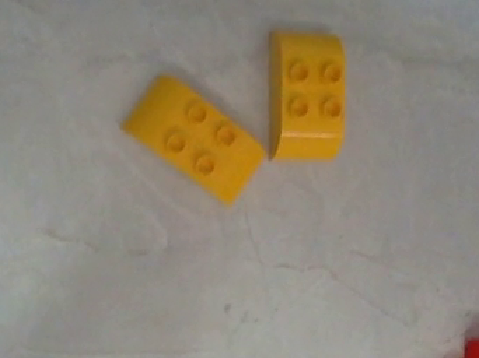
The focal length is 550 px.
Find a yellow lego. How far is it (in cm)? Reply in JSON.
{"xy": [306, 59], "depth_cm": 25.5}
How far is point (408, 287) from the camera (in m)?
0.299
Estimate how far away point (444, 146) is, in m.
0.298
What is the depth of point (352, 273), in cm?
28.9
